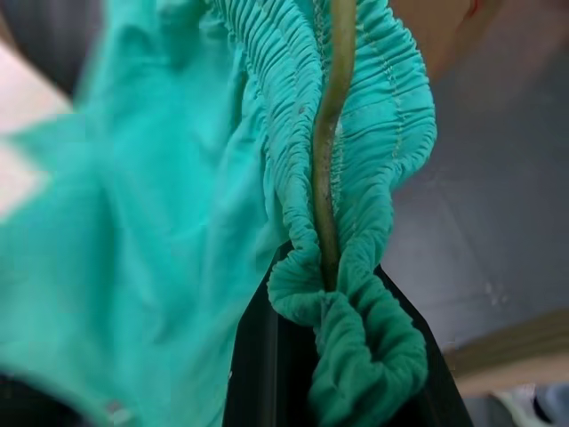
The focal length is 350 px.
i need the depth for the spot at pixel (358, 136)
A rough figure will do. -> About 9 cm
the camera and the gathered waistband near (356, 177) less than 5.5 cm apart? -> No
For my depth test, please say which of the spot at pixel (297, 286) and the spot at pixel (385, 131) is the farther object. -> The spot at pixel (385, 131)
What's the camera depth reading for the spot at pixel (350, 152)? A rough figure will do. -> About 8 cm
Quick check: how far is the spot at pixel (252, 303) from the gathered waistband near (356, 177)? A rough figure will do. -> About 4 cm
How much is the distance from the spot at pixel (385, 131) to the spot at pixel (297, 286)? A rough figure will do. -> About 5 cm
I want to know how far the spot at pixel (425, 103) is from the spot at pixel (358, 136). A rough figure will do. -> About 2 cm
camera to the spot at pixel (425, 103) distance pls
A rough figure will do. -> About 9 cm
